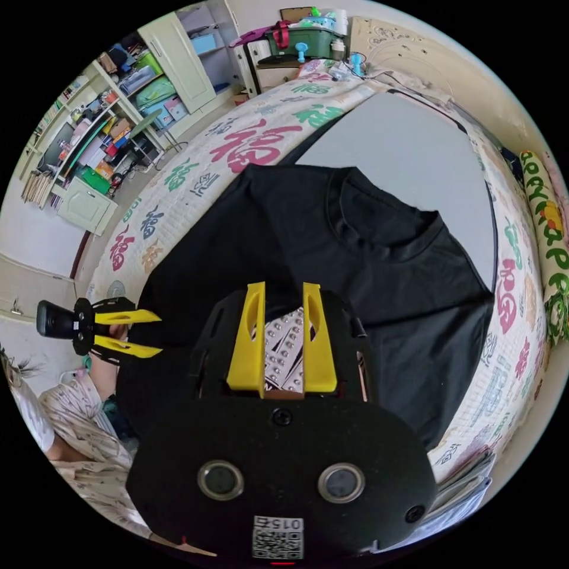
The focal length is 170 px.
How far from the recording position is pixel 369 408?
45 millimetres

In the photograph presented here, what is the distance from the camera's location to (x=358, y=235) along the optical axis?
24.1 cm

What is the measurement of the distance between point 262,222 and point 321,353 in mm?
253

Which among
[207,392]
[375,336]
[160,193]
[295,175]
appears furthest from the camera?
[160,193]

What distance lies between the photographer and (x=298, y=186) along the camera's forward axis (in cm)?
27.5

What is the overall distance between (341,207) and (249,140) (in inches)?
13.91

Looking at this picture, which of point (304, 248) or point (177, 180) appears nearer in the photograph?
point (304, 248)

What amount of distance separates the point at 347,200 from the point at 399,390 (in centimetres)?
32.3

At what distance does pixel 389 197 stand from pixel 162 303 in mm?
471

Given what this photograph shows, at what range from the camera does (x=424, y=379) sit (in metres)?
0.19

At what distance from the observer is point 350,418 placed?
4.3 cm

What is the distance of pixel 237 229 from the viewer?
27.7 cm

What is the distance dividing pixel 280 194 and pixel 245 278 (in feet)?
0.55

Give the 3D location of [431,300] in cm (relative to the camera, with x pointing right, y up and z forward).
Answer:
(23.5, -1.8, 20.7)

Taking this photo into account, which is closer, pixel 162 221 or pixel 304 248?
pixel 304 248

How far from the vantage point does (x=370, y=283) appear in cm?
22.8

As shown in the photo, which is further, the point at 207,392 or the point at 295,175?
the point at 295,175

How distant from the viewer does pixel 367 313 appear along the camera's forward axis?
0.22m

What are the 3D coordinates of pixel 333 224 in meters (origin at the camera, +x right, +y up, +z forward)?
(0.078, 0.104, 0.251)

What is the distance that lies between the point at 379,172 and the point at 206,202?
0.38 metres

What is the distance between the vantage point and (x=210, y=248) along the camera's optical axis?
0.912ft

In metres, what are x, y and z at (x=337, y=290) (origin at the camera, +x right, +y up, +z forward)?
(0.075, -0.002, 0.233)

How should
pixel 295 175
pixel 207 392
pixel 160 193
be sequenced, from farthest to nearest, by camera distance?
1. pixel 160 193
2. pixel 295 175
3. pixel 207 392
